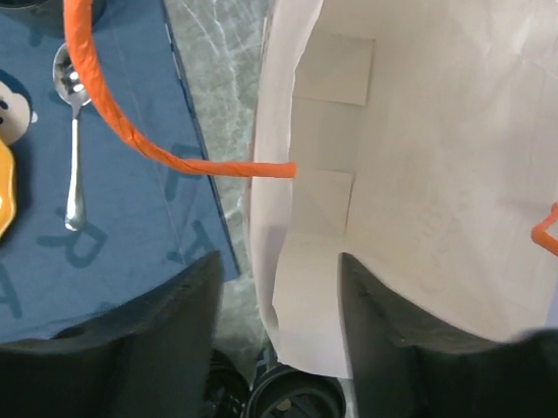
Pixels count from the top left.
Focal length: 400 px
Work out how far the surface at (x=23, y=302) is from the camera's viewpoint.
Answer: 15.8 inches
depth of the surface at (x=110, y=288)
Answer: 16.0 inches
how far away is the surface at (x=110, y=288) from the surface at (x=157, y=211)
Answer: 3.6 inches
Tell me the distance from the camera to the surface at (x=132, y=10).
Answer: 14.7 inches
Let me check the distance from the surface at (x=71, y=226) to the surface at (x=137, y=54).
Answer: 7.0 inches
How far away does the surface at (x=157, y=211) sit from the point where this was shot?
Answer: 15.8 inches
